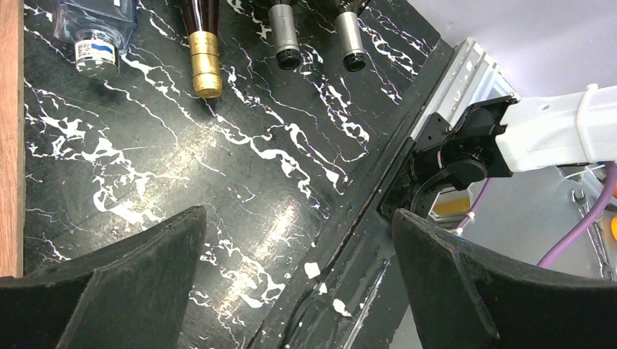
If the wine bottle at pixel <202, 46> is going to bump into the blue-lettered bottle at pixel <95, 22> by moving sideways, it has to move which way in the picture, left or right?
left

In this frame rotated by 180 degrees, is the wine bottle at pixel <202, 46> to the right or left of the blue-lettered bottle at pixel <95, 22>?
left

